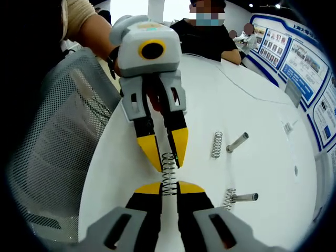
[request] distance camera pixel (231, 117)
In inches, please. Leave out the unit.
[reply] 9.7
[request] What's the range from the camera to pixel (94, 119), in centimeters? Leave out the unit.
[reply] 23.8
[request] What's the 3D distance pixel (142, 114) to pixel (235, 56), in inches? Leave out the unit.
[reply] 28.0
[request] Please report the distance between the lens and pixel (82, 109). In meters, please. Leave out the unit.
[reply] 0.193
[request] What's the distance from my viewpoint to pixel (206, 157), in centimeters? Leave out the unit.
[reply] 18.5
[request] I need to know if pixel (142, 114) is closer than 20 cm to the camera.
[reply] Yes
